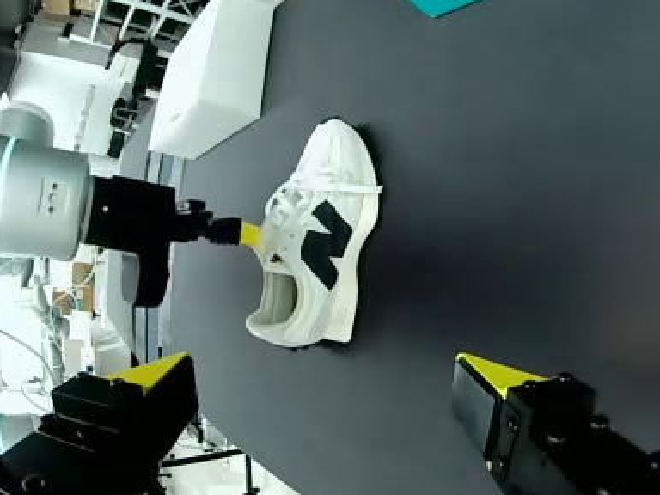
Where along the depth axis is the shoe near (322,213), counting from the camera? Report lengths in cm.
41.3

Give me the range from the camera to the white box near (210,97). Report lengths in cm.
62.1

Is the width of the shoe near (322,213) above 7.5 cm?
yes

